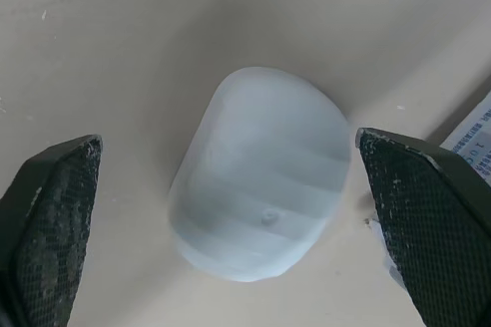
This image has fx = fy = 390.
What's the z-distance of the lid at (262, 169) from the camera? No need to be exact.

roughly 4 inches

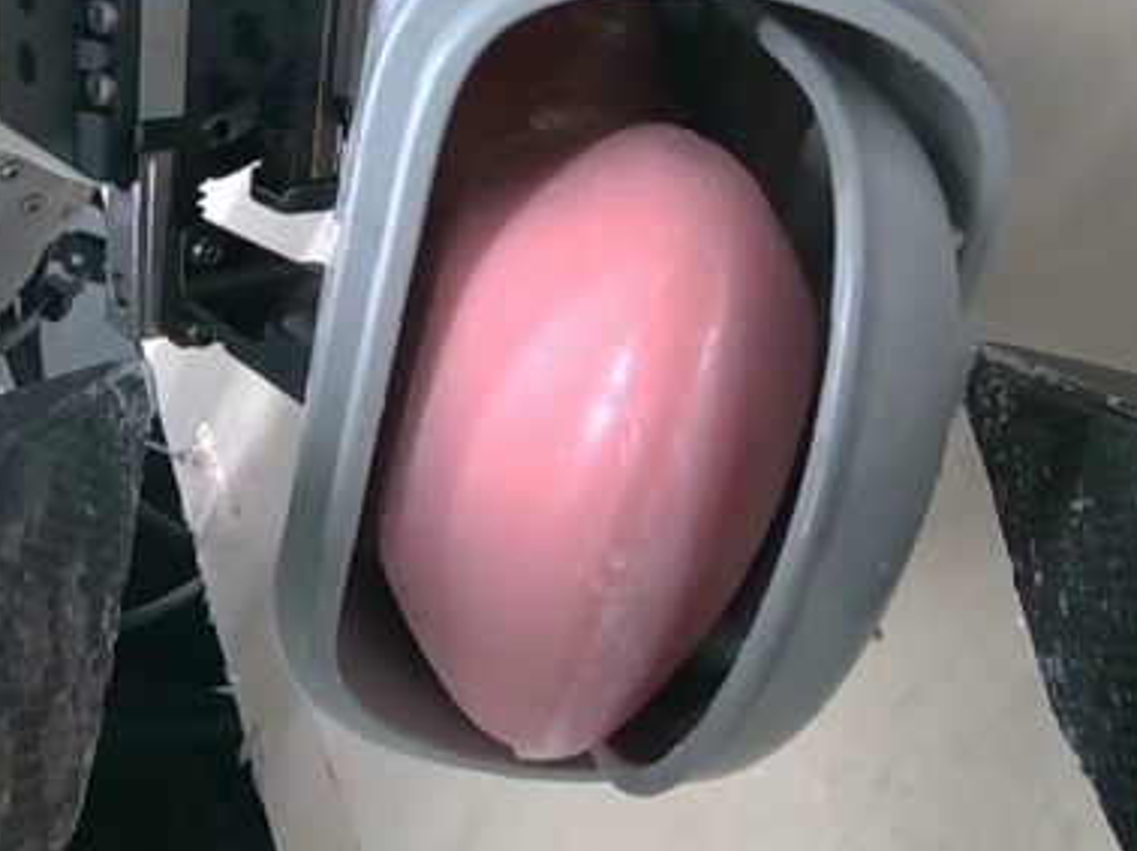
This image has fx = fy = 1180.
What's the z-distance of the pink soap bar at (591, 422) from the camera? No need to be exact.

roughly 3 inches

